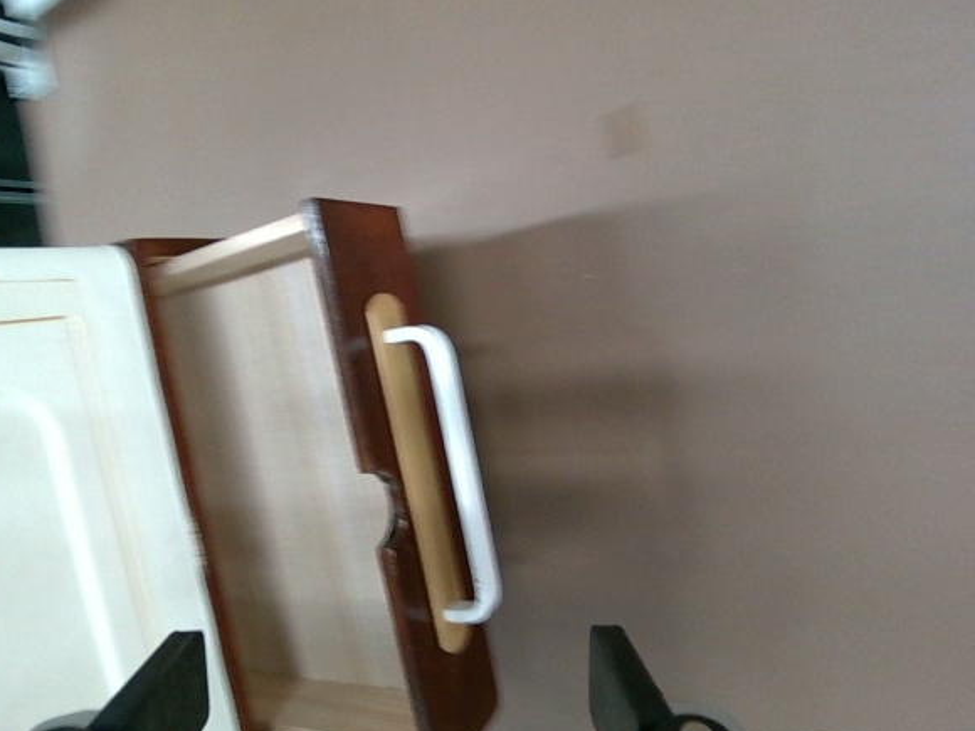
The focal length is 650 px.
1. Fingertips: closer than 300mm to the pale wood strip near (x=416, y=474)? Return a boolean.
true
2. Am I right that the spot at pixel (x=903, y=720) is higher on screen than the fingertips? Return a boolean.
false
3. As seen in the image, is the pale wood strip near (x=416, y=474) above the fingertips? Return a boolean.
true
